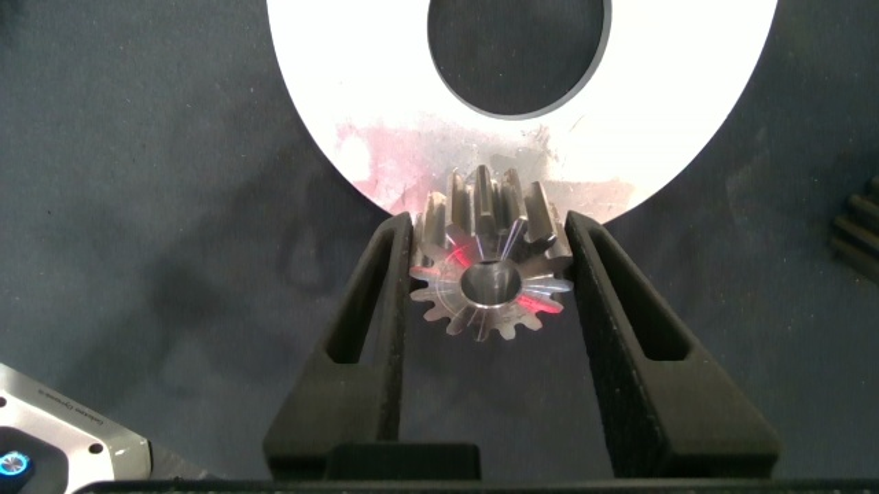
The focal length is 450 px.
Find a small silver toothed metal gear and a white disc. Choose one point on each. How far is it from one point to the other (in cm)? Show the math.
Small silver toothed metal gear: pixel (492, 249), depth: about 10.8 cm
White disc: pixel (606, 144), depth: about 13.8 cm
Gap across the image: about 5.0 cm
Depth gap = 13.8 - 10.8 = 3.0 cm
Total distance = sqrt(gap across the image^2 + depth gap^2) = sqrt(5.0^2 + 3.0^2) = 5.8 cm
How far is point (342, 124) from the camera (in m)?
0.133
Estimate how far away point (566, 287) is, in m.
0.111
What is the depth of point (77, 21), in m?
0.130
